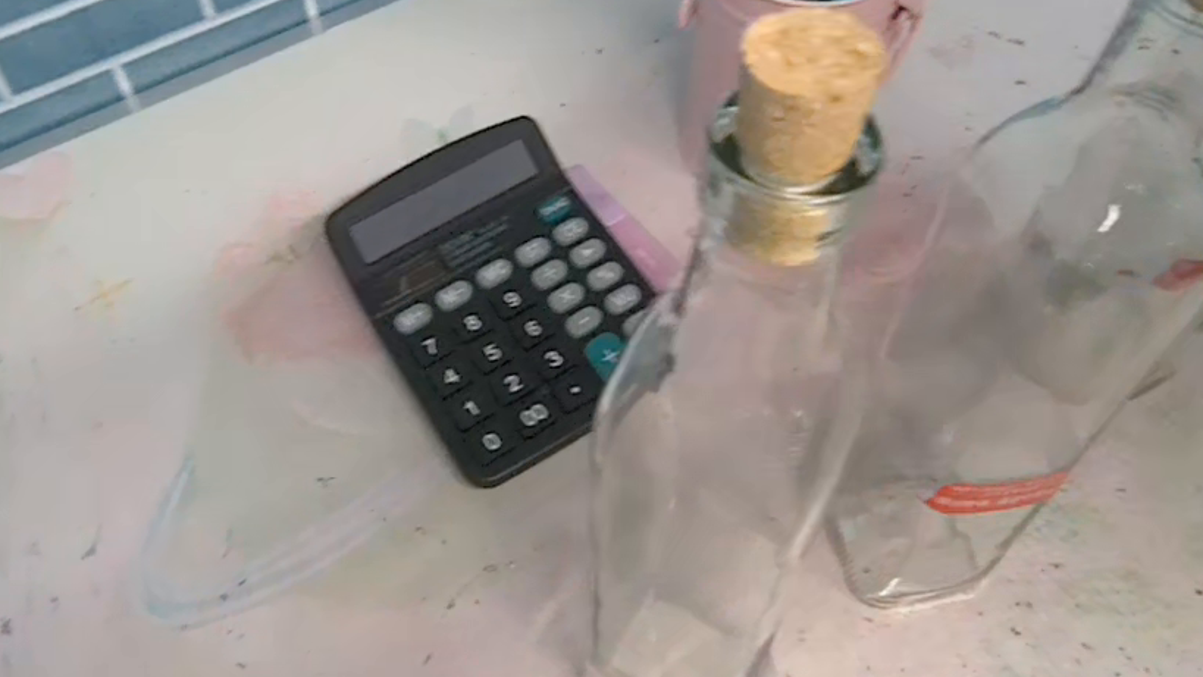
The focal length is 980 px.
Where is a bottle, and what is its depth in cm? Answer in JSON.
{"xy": [1078, 244], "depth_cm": 23.5}
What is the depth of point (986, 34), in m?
0.558
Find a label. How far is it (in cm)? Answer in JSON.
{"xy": [961, 501], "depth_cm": 31.3}
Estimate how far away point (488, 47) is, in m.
0.576
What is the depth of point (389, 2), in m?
0.611
